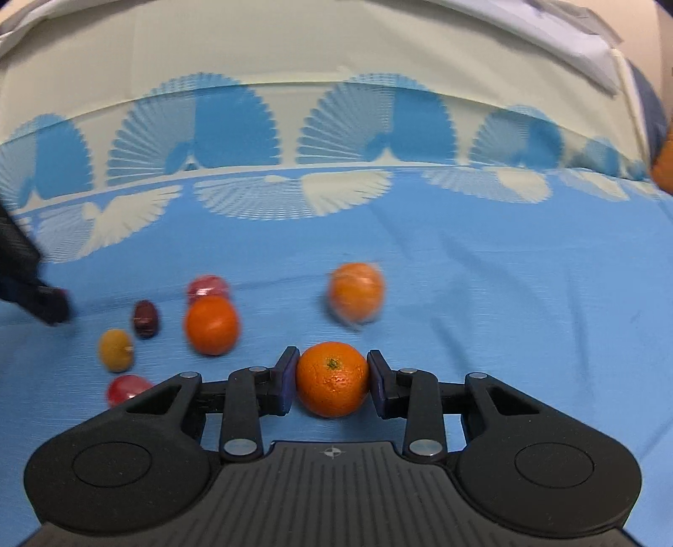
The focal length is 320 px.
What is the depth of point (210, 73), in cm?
36.3
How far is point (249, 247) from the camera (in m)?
0.285
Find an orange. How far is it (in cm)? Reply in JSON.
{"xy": [332, 373], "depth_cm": 12.3}
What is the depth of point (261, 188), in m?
0.400
